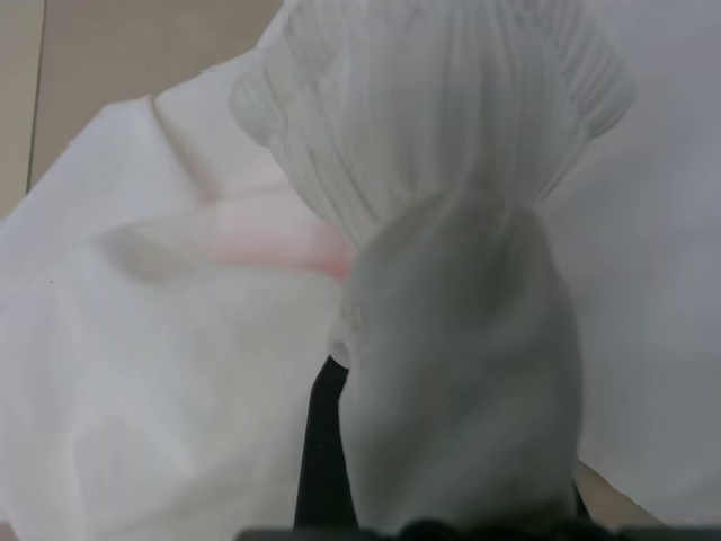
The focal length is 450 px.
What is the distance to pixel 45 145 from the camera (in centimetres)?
20.8

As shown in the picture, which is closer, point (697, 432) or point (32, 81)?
point (697, 432)

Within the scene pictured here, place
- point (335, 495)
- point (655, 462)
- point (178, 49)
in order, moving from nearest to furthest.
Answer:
point (335, 495) → point (655, 462) → point (178, 49)

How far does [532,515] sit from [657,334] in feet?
0.25

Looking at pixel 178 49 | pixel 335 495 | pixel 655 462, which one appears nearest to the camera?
pixel 335 495

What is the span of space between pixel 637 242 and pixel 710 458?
0.233 ft

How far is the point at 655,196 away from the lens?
0.424ft

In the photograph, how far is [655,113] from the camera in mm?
130

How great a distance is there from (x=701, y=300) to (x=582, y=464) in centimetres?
5.8

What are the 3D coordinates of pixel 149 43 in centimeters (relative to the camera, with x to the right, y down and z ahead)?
(-9.3, -10.3, 19.8)

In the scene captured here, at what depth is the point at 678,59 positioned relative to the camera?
0.14 metres

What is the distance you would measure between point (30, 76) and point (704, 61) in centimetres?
28.5

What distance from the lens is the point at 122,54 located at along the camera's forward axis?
0.667ft

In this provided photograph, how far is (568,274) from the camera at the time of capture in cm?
13.0

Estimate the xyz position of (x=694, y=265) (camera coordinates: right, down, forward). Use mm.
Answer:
(98, -2, 126)

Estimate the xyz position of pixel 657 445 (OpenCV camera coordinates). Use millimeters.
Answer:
(96, 55, 139)

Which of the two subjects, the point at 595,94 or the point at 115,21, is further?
the point at 115,21

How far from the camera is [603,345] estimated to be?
0.13m

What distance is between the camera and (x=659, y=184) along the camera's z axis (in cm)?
12.9

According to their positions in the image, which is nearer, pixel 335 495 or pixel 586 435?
pixel 335 495

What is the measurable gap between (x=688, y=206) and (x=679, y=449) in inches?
2.97

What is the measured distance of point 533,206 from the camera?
123 millimetres
